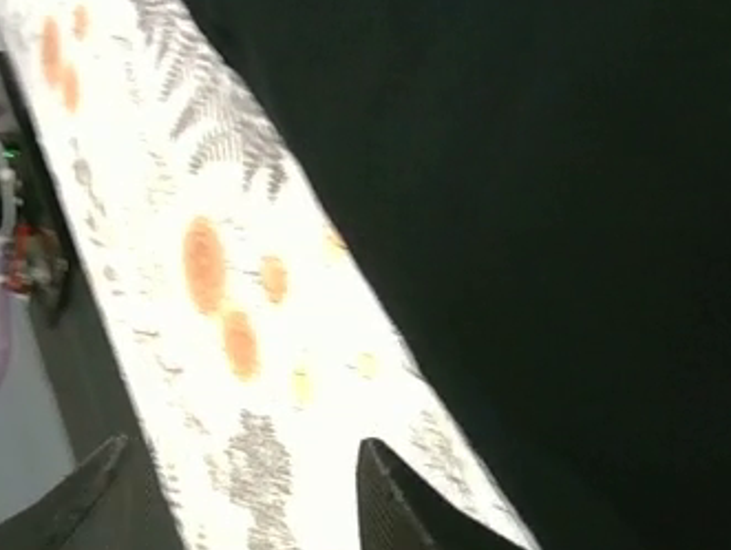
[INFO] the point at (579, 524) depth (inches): 7
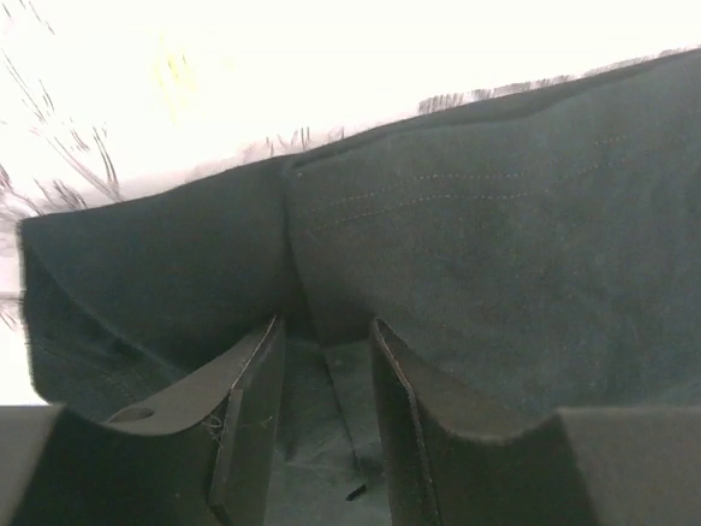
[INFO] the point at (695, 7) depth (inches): 5
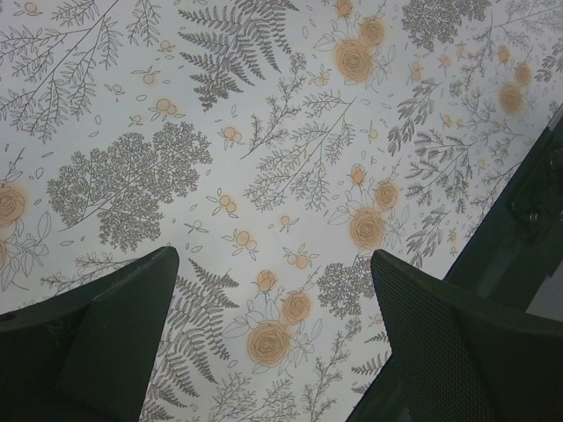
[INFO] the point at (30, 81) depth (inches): 10
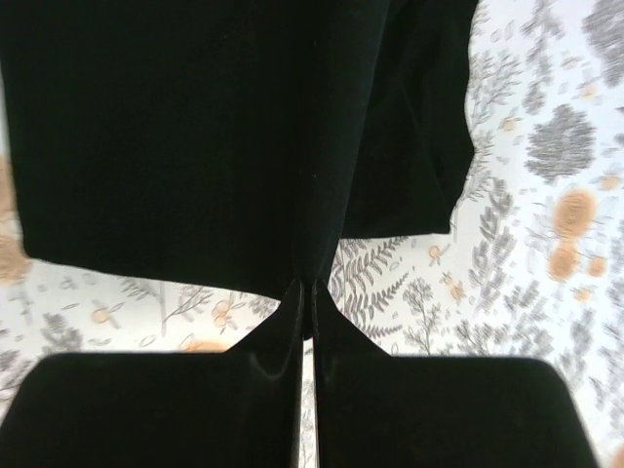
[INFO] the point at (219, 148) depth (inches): 9
